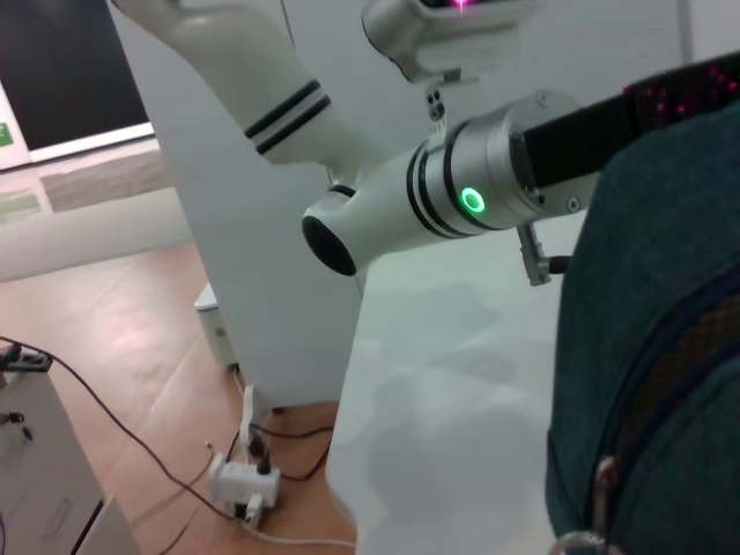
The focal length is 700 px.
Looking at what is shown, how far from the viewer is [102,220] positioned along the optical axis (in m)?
4.17

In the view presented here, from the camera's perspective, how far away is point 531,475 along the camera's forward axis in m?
0.37

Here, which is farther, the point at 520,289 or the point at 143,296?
the point at 143,296

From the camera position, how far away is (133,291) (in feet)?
11.19

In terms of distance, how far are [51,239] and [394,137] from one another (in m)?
3.25

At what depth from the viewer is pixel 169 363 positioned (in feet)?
8.55

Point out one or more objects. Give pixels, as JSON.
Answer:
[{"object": "bag", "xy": [648, 348]}]

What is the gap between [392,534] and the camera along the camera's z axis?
354mm

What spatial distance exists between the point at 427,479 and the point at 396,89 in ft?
3.67

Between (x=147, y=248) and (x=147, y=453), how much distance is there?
1980mm

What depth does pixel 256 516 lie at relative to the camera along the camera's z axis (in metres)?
1.64

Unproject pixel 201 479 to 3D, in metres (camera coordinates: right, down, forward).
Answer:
(-0.475, 0.538, 1.905)

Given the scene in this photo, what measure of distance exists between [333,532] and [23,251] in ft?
10.36

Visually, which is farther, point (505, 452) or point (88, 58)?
point (88, 58)

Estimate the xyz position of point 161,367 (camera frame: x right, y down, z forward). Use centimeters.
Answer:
(-80.0, 32.1, 260.0)

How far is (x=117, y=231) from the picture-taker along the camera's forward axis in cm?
403.6

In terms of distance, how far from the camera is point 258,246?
170.8cm

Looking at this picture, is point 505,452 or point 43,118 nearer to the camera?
point 505,452
